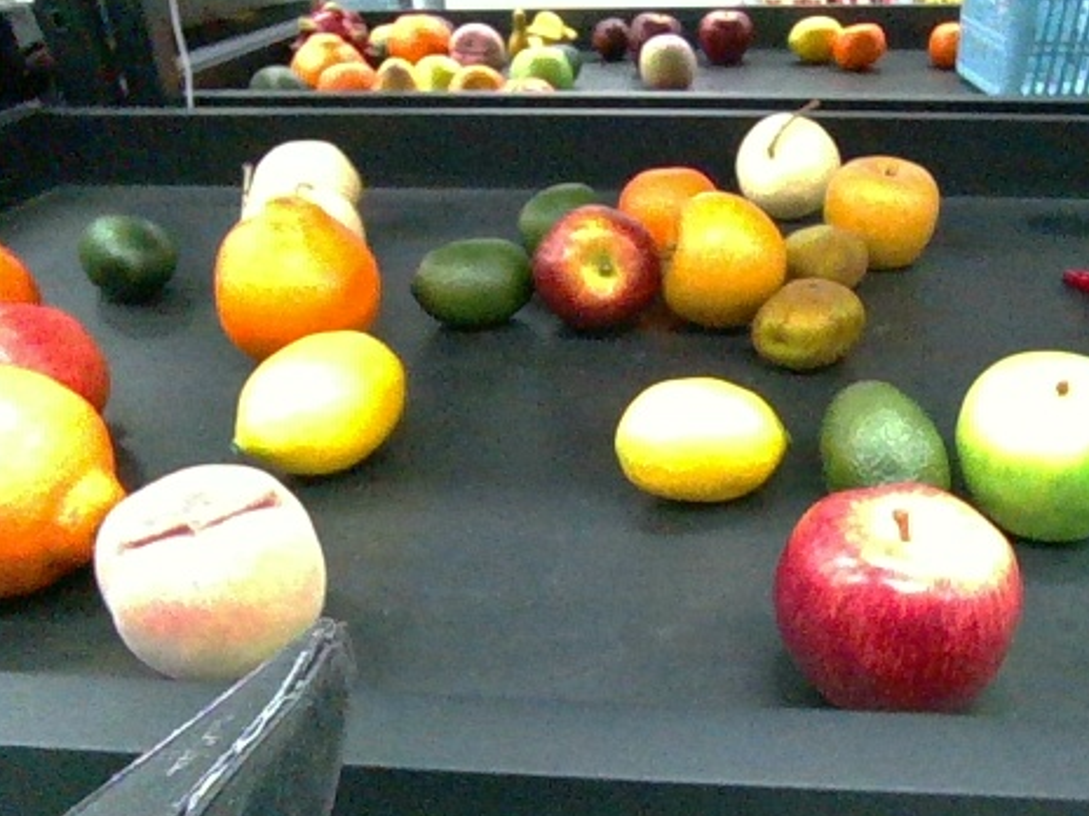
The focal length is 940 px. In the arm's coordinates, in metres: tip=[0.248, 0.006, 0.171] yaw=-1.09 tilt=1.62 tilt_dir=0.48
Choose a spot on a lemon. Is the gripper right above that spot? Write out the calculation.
Lemon: at (700, 437)
Going straight down, the gripper lands: below the picture
Error right in the picture ≈ 0.009 m
Error up in the picture ≈ 0.312 m
Picture right, in the arm's axes = (cos(yaw), sin(yaw)) = (cos(-1.09), sin(-1.09)) = (0.462, -0.887)
Picture up, in the arm's axes = (-sin(yaw), cos(yaw)) = (0.887, 0.462)
Move = error right * picture right + error up * picture up = 0.009 * (0.462, -0.887) + 0.312 * (0.887, 0.462) = (0.281, 0.136) m
Goal = tip + move = (0.248, 0.006) + (0.281, 0.136) = (0.529, 0.142) m
Length of the move = sqrt(0.281^2 + 0.136^2) = 0.312 m
Lined up (within 0.02 m)? 0.312 >= 0.02, so no
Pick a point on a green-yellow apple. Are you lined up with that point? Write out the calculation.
Green-yellow apple: at (1059, 434)
Going straight down, the gripper lands: below the picture
Error right in the picture ≈ 0.160 m
Error up in the picture ≈ 0.277 m
Picture right, in the arm's axes = (cos(yaw), sin(yaw)) = (cos(-1.09), sin(-1.09)) = (0.462, -0.887)
Picture up, in the arm's axes = (-sin(yaw), cos(yaw)) = (0.887, 0.462)
Move = error right * picture right + error up * picture up = 0.160 * (0.462, -0.887) + 0.277 * (0.887, 0.462) = (0.320, -0.014) m
Goal = tip + move = (0.248, 0.006) + (0.320, -0.014) = (0.568, -0.008) m
Length of the move = sqrt(0.320^2 + (-0.014)^2) = 0.320 m
Lined up (within 0.02 m)? 0.320 >= 0.02, so no
